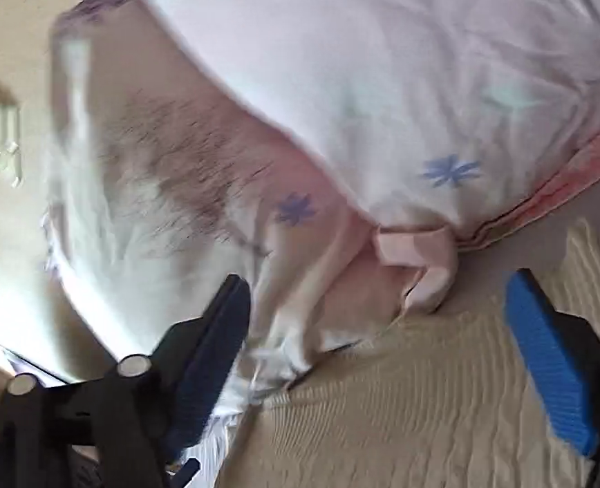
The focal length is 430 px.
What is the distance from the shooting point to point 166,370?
82 millimetres

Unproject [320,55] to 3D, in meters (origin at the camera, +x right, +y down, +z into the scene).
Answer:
(0.006, -0.069, 0.145)

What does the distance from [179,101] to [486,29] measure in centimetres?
19.6

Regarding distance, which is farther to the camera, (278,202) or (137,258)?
(137,258)

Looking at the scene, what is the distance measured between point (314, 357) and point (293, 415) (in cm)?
7.6

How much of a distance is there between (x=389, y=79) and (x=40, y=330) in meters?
1.079

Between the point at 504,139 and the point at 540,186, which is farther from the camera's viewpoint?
the point at 540,186

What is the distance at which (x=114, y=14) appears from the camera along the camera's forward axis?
9.60 inches

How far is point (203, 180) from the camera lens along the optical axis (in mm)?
268

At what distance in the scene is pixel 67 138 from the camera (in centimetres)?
29.0

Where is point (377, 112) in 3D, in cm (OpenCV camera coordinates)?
(3.0, -5.1, 15.6)

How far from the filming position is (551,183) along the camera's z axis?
0.180 m

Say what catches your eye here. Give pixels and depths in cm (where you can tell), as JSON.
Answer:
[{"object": "cream cable-knit sweater", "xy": [422, 465]}, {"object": "pillowcase", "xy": [415, 271], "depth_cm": 25.2}]

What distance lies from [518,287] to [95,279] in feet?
1.199

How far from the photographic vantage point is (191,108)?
0.828ft

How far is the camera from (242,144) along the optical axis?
0.260 metres

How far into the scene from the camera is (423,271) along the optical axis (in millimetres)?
244

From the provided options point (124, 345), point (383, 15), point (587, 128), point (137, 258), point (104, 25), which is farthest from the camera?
point (124, 345)
